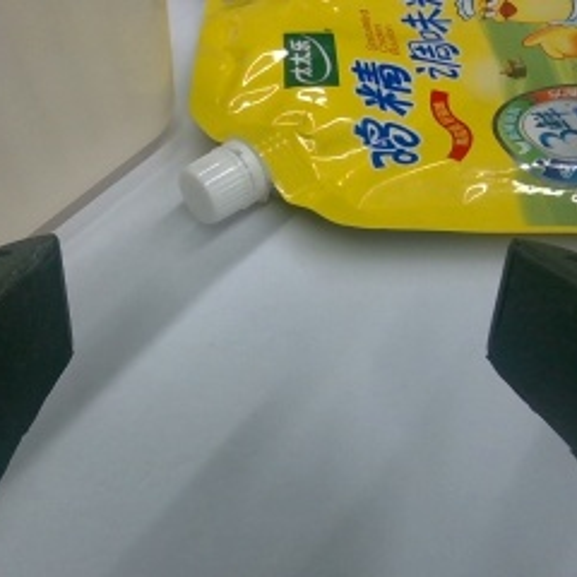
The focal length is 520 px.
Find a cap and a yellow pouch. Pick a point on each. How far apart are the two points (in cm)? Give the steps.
Cap: pixel (222, 183), depth ~ 15.6 cm
Yellow pouch: pixel (484, 109), depth ~ 17.5 cm
Gap in the image plane ~ 9.2 cm
Depth gap = 17.5 - 15.6 = 1.9 cm
Distance = sqrt(gap in the image plane**2 + depth gap**2) = sqrt(9.2**2 + 1.9**2) = 9.4 cm
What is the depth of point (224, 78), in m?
0.189
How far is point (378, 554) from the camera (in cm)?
11.6
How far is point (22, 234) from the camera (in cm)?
16.1
